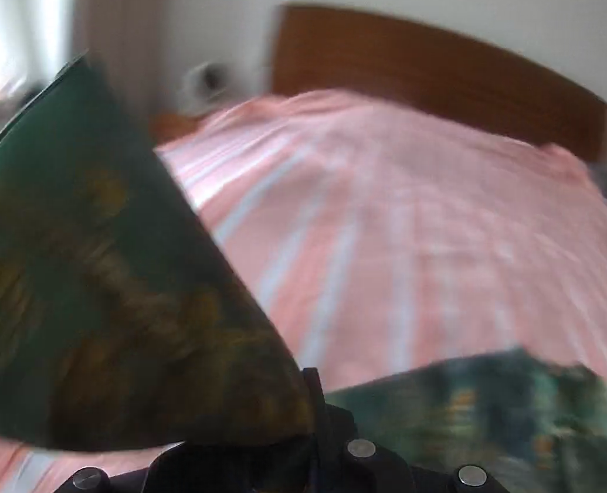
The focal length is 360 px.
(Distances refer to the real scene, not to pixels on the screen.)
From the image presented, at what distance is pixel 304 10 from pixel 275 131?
3.172 ft

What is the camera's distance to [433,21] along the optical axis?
1625 millimetres

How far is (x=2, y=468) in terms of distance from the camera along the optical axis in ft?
0.66

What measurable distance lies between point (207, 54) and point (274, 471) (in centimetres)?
242.4

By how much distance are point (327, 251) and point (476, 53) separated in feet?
5.30

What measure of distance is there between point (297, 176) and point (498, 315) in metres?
0.57

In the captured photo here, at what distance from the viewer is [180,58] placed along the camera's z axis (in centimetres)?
208.5

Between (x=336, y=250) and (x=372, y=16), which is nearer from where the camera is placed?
(x=336, y=250)

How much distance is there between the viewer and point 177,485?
2.41 inches

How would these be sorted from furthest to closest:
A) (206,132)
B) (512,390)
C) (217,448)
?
1. (206,132)
2. (512,390)
3. (217,448)

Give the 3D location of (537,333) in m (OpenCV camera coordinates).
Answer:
(0.415, 0.137, 0.530)

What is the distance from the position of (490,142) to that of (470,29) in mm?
713

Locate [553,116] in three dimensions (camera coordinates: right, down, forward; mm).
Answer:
(1335, -732, 1512)

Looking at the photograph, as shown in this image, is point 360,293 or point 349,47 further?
point 349,47

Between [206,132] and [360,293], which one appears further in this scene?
[206,132]

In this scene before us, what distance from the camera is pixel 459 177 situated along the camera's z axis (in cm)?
124.5

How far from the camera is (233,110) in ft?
5.43

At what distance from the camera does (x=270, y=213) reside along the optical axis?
70.2 centimetres

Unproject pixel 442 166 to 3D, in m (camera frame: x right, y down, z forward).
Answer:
(0.520, -0.307, 1.276)

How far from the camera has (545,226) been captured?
103.3cm

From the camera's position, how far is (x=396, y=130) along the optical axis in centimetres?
143.8

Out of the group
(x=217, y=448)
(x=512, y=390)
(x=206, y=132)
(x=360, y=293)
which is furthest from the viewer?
(x=206, y=132)

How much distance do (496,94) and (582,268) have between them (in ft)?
3.71
